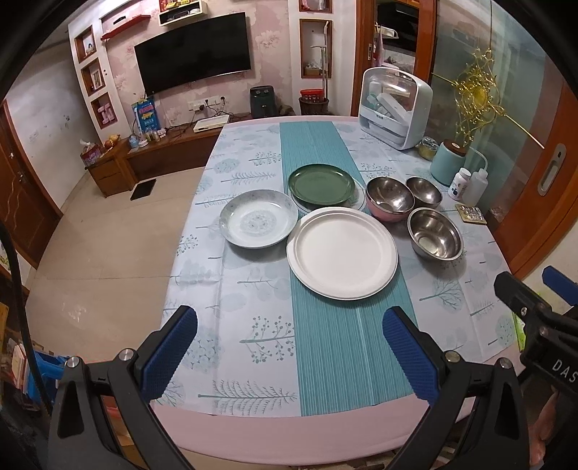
The largest bowl at x=435, y=234 and the teal runner at x=340, y=347: which is further from the camera? The largest bowl sits farther back.
If I drew a straight line from the pale patterned plate at x=258, y=218 to the largest bowl at x=435, y=234, how long would it be? (Unit: centimeters) About 41.9 centimetres, straight-line.
Not the pixel distance, the real one: how far is the large white plate at x=342, y=253 from the green plate at x=322, y=183? (Unit: centimeters) 22.2 centimetres
How far are the teal runner at x=340, y=347 and the small bowl at x=423, y=192 from each other? (Unit: centimeters) Just about 43.9 centimetres.
Range to the pink-sided bowl at x=390, y=199? (Unit: centimeters) The camera is 48.2 centimetres from the pink-sided bowl at x=390, y=199.
Is the green plate at x=322, y=183 less than 30 centimetres from the camera? no
Tell me how far into the scene the pale patterned plate at x=258, y=218 sits, measured from the camera. (Unit: centimeters) Close to 49.6 centimetres.
How far is it from the desk at x=253, y=362 over to point x=134, y=274? (Unit: centimeters) Around 137.0 centimetres.
